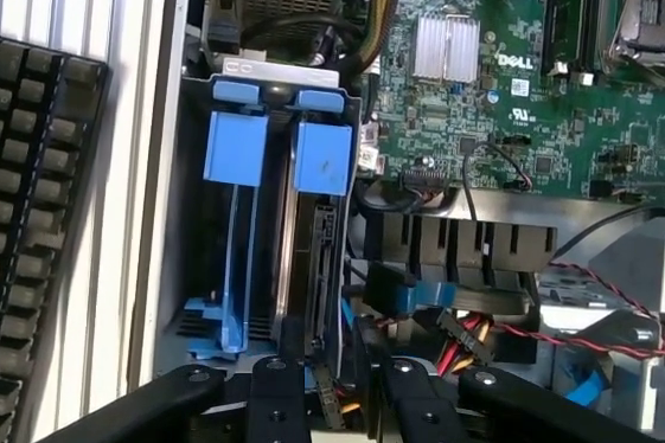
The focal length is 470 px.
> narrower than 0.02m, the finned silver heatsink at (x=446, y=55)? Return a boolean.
false
